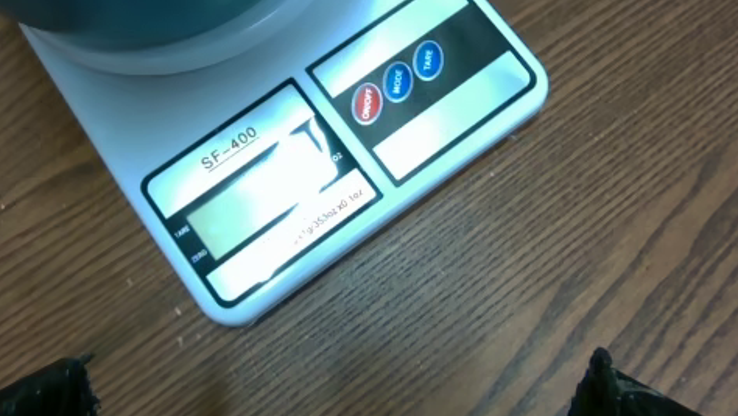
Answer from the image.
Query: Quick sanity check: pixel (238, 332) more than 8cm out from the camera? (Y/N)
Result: Y
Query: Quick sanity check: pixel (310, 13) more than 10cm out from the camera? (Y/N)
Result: Y
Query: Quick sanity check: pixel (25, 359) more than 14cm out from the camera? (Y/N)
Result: Y
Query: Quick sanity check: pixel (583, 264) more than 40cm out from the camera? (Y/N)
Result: N
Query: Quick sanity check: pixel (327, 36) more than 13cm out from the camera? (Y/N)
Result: Y
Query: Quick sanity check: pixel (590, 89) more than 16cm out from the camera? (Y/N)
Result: Y
